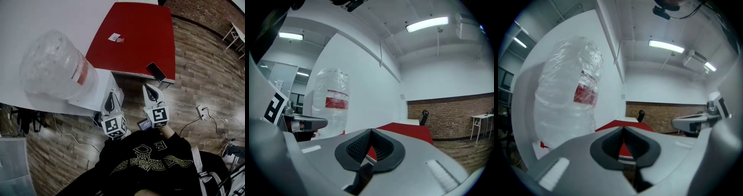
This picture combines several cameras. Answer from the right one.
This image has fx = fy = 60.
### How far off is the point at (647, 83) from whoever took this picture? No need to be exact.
7 ft

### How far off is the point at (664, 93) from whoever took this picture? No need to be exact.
7 ft

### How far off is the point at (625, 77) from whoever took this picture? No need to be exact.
8 ft

